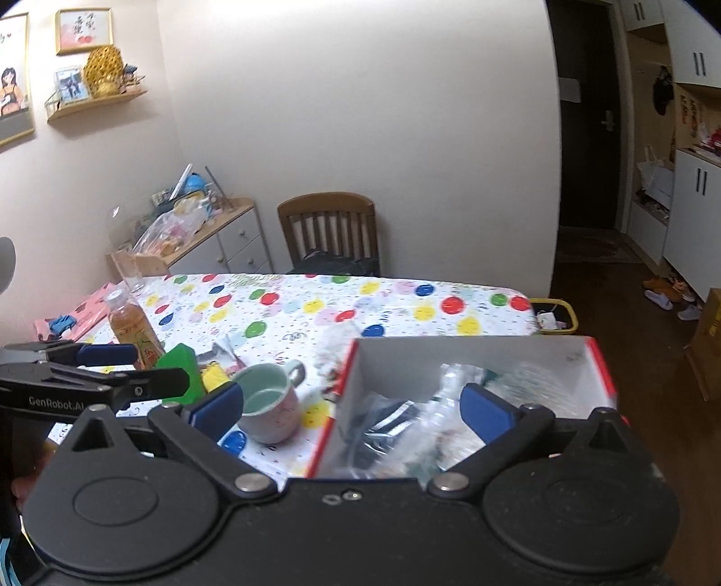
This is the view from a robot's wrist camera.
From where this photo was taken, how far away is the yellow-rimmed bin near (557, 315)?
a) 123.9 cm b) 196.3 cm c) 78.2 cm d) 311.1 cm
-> a)
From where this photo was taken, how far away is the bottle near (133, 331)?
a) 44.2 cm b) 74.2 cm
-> a)
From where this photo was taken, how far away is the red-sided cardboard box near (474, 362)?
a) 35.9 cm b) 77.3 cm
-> a)
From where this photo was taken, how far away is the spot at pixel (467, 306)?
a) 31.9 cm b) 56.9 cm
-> b)
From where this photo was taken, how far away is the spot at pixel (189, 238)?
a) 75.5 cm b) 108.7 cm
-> b)
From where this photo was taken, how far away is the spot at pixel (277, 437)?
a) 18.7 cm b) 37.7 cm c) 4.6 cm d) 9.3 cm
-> b)
